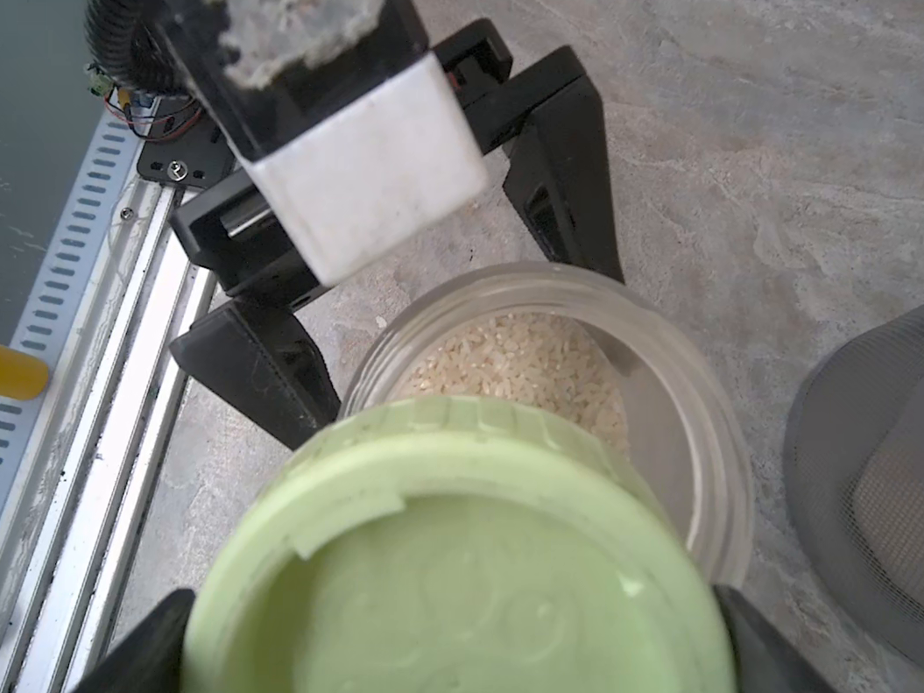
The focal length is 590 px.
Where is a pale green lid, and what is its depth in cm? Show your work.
Pixel: (555, 625)
Edge pixels: (204, 585), (707, 585)
Span in pixels = 707 - 204 = 503 px
Actual span ≈ 6.9 cm
Depth = focal length * actual span / span in pixels = 590 * 6.9 / 503 = 8.1 cm
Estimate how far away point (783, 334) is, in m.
0.439
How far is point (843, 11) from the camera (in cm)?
53.4
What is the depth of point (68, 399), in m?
0.423
